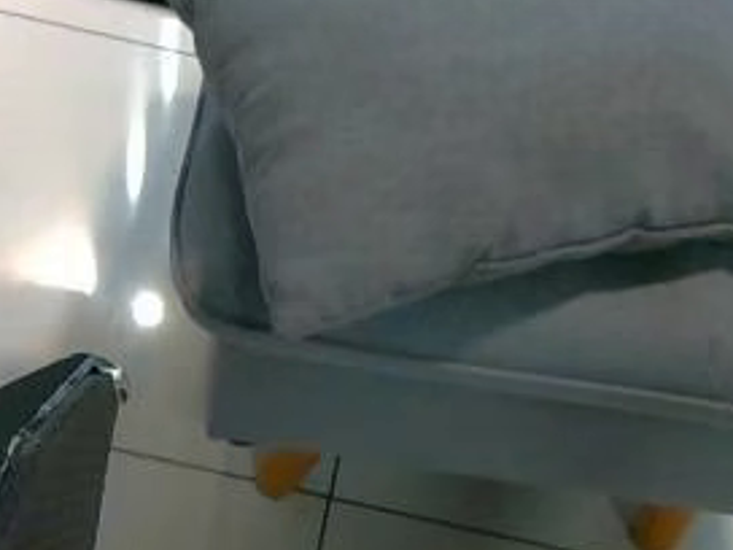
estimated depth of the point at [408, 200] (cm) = 57
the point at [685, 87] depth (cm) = 63
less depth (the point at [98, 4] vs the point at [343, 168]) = point at [343, 168]
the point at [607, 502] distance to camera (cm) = 98
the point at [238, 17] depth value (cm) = 64
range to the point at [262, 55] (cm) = 62
